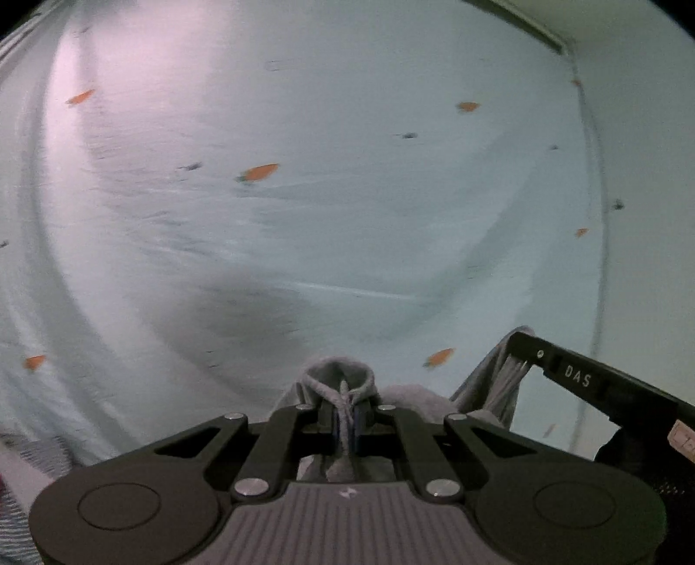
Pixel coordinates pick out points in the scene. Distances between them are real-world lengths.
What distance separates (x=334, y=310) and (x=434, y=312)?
0.198 meters

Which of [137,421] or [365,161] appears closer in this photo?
[137,421]

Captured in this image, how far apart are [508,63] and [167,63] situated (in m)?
0.905

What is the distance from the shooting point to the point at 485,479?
6.1 cm

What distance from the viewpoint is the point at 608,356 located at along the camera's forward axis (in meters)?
0.740

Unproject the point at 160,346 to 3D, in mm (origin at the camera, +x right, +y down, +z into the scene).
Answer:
(-312, 55, 474)

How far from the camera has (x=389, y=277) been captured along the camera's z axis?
58.3 cm

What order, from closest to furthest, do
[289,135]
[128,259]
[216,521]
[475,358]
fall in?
[216,521] → [128,259] → [289,135] → [475,358]

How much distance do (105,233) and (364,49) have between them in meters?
0.649

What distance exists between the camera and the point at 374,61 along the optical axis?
0.550 meters

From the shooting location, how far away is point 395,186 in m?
0.580

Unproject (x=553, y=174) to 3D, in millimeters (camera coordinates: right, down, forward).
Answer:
(577, -386, 707)

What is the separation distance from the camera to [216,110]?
0.476 meters

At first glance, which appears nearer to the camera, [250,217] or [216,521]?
[216,521]

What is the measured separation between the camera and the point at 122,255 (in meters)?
0.446

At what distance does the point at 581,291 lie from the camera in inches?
29.33

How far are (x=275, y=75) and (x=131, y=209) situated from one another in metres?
0.374

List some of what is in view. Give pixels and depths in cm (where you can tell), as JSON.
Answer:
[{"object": "grey garment", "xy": [339, 378]}, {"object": "pale blue bedsheet", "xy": [348, 239], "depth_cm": 55.9}]
